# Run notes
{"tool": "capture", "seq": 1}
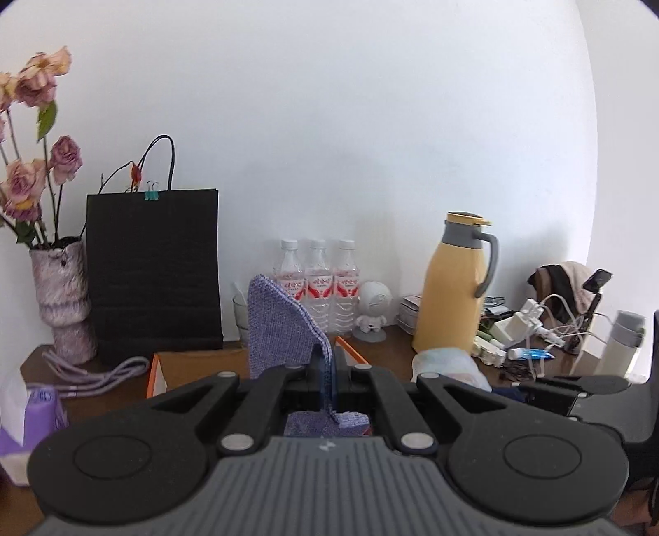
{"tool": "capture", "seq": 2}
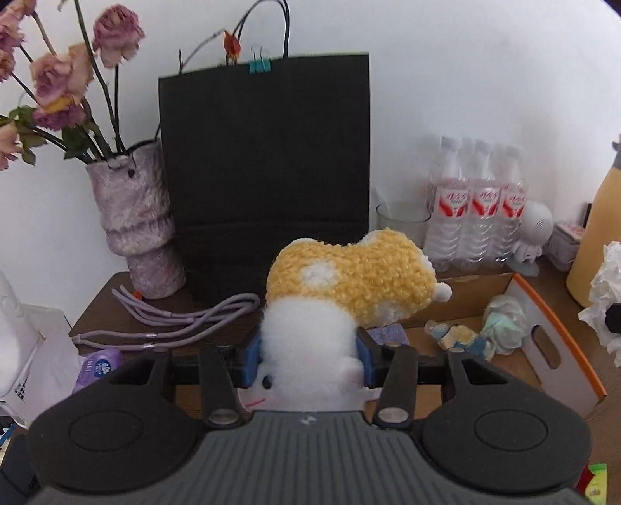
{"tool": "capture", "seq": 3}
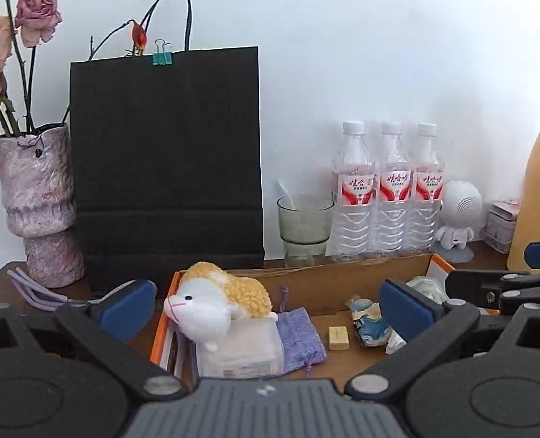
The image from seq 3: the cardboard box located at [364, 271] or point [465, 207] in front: cardboard box located at [364, 271]
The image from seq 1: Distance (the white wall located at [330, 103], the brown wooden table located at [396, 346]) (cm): 54.7
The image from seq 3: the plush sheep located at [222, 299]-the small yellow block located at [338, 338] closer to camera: plush sheep
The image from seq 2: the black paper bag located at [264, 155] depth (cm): 30.5
